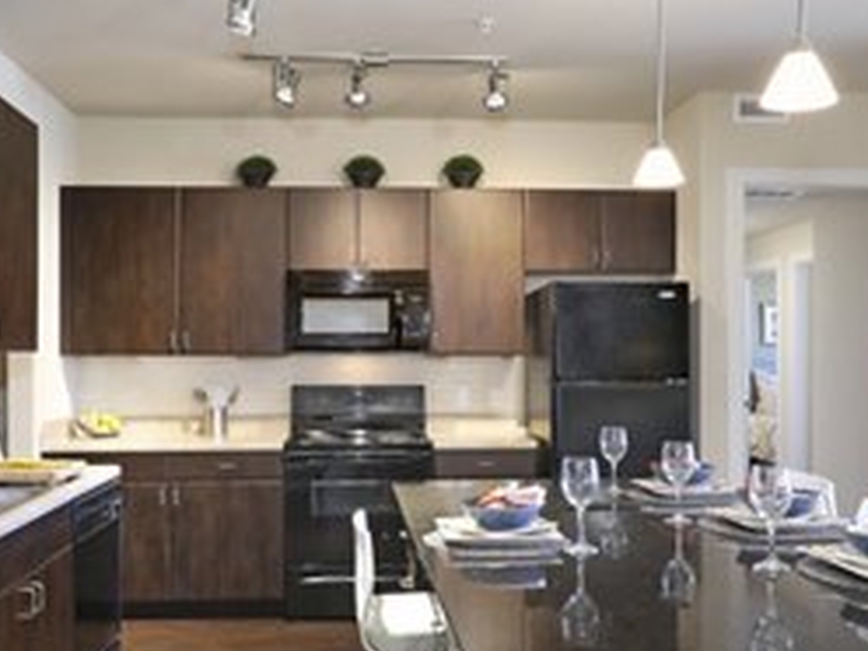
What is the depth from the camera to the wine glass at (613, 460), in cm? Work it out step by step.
Edges: (611, 424), (611, 499)
Actual span across the line of sight ≈ 20.7 cm
Span in the image = 499 - 424 = 75 px
Focal length ≈ 1020 px
Depth = focal length · actual span / span in the image = 1020 · 20.7 / 75 = 281.5 cm
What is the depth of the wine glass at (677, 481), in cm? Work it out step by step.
Edges: (681, 440), (676, 527)
Actual span across the line of sight ≈ 25.3 cm
Span in the image = √((681 - 676)² + (527 - 440)²) = 87 px
Depth = focal length · actual span / span in the image = 1020 · 25.3 / 87 = 296.6 cm
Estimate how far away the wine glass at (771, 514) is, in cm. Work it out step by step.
Edges: (769, 463), (769, 574)
Actual span across the line of sight ≈ 23.0 cm
Span in the image = 574 - 463 = 111 px
Depth = focal length · actual span / span in the image = 1020 · 23.0 / 111 = 211.4 cm
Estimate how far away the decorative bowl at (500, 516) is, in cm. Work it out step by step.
Edges: (470, 516), (540, 516)
Actual span across the line of sight ≈ 15.7 cm
Span in the image = 540 - 470 = 70 px
Depth = focal length · actual span / span in the image = 1020 · 15.7 / 70 = 228.8 cm
